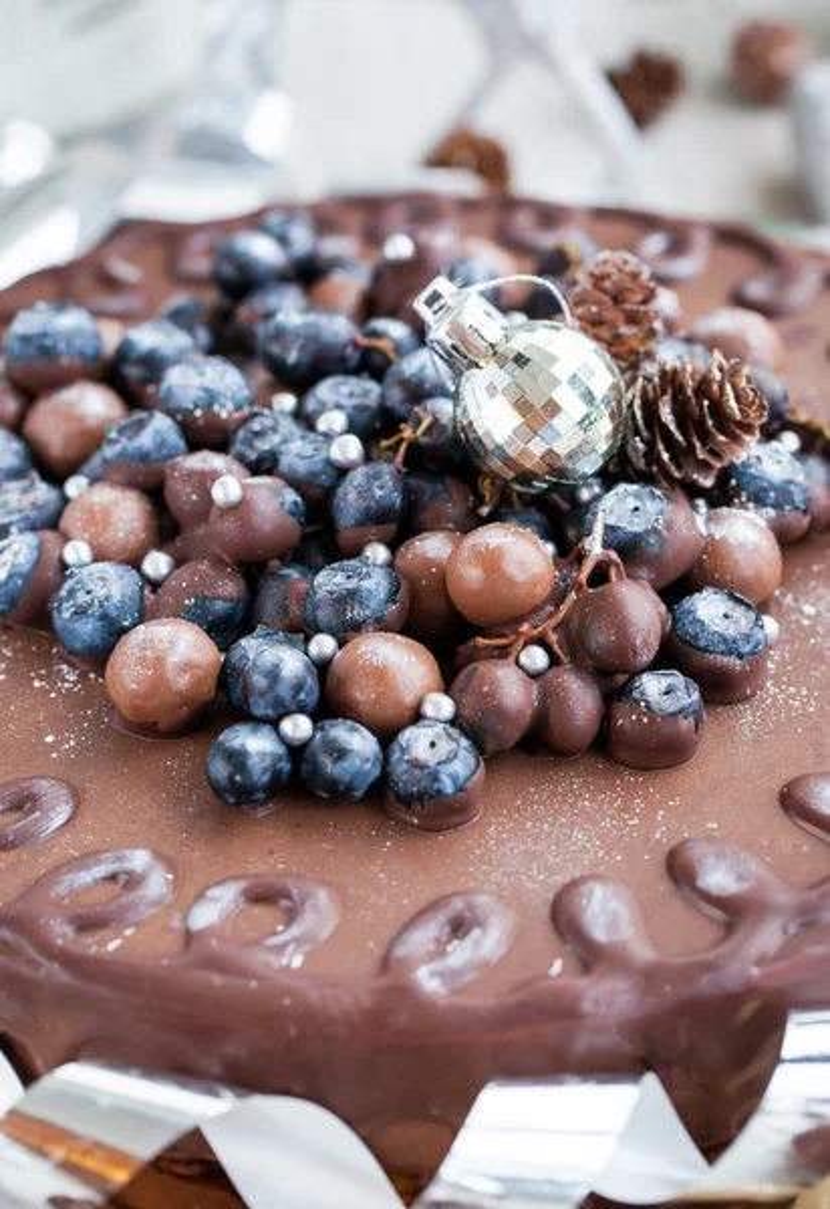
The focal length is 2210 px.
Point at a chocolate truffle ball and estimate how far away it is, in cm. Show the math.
Position in the image: (164, 676)
Edges: (119, 712), (208, 637)
Apparent size = sqrt((208 - 119)^2 + (712 - 637)^2) = 116 px
Real size ≈ 1.6 cm
Depth = focal length * real size / apparent size = 2210 * 1.6 / 116 = 30.5 cm
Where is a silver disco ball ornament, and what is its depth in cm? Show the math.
Position in the image: (524, 389)
Edges: (428, 287), (599, 468)
Apparent size = sqrt((599 - 428)^2 + (468 - 287)^2) = 249 px
Real size ≈ 3.6 cm
Depth = focal length * real size / apparent size = 2210 * 3.6 / 249 = 32.0 cm
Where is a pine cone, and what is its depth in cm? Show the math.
Position in the image: (692, 420)
Edges: (627, 458), (754, 383)
Apparent size = sqrt((754 - 627)^2 + (458 - 383)^2) = 147 px
Real size ≈ 2.2 cm
Depth = focal length * real size / apparent size = 2210 * 2.2 / 147 = 33.1 cm
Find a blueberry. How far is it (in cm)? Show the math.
Position in the image: (351, 597)
Edges: (307, 615), (399, 579)
Apparent size = sqrt((399 - 307)^2 + (615 - 579)^2) = 99 px
Real size ≈ 1.4 cm
Depth = focal length * real size / apparent size = 2210 * 1.4 / 99 = 31.3 cm
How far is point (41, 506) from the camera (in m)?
0.34
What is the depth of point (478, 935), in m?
0.29
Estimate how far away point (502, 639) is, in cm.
30.6
